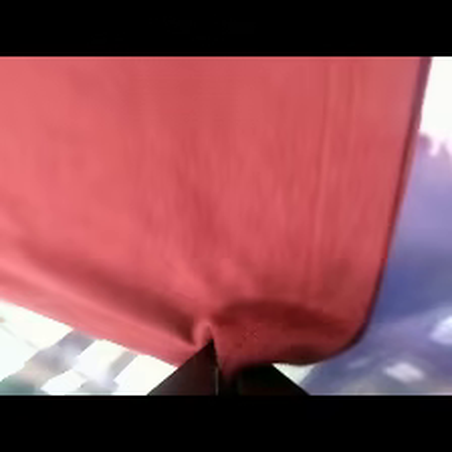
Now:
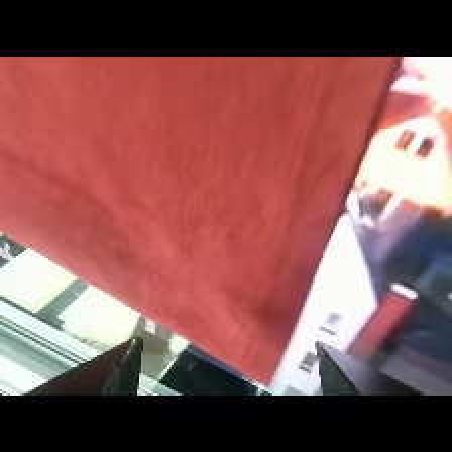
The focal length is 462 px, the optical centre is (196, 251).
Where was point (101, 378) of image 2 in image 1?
on the gripper
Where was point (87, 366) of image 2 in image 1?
on the gripper
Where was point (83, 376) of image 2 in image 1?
on the gripper
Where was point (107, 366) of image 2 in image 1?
on the gripper
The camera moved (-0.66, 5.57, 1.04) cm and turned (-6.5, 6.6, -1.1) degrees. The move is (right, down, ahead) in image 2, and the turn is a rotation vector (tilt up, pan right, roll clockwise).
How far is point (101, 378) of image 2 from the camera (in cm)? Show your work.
Same point in image 1: it moves with the camera, so can't triangulate
Depth by eye ≈ 14.9 cm
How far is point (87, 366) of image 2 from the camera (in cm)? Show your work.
Same point in image 1: it moves with the camera, so can't triangulate
Depth by eye ≈ 15.7 cm
